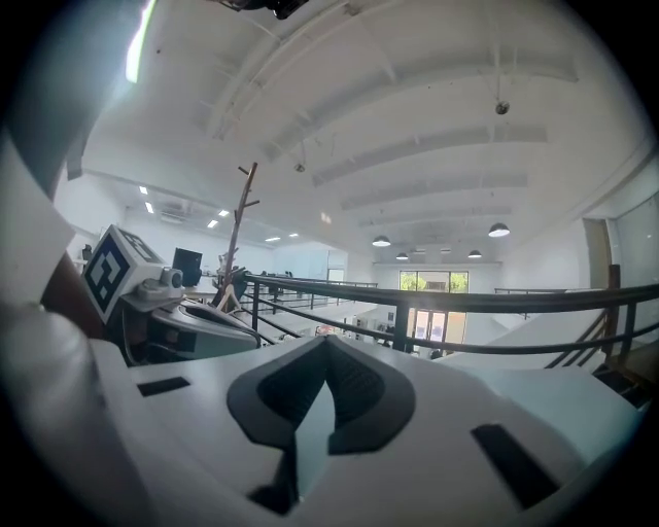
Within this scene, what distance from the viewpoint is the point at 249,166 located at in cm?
299.4

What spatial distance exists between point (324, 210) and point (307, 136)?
251.7cm

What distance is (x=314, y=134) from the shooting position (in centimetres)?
249.4

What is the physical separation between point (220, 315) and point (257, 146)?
3800 millimetres

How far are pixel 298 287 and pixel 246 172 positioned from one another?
0.89 meters

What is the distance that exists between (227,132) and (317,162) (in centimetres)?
206.3

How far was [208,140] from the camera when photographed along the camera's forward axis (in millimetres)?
2164

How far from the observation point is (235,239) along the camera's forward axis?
801 mm

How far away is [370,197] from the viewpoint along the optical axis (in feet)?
14.38

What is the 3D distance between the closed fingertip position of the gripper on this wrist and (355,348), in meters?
0.03

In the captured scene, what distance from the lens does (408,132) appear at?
2.27m

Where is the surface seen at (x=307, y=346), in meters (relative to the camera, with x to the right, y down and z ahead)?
(-0.013, 0.054, 0.088)

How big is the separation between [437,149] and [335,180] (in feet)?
8.40

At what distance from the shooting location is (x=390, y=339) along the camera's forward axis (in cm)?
69.8

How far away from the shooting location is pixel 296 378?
0.234ft

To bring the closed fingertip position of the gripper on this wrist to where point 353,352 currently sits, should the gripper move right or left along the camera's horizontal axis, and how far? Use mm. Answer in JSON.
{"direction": "right", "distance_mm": 21}

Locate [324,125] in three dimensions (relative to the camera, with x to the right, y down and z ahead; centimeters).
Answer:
(-7.4, -237.1, 223.1)

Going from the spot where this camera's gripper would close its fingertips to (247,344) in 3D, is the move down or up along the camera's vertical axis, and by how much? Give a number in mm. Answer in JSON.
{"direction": "down", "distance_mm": 24}

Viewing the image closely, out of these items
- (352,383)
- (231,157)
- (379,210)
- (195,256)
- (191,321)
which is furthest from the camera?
(379,210)

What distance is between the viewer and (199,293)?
1.48 m

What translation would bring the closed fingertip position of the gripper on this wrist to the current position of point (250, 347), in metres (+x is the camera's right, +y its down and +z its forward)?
(-0.065, 0.027, 0.016)

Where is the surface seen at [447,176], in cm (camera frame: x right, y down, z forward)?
(288.1, -202.5, 297.6)

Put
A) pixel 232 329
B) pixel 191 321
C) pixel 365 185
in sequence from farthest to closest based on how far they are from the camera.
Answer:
pixel 365 185 > pixel 232 329 > pixel 191 321

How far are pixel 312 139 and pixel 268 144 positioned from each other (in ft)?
3.04

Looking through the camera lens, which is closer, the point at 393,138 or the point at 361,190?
the point at 393,138

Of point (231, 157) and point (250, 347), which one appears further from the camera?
point (231, 157)
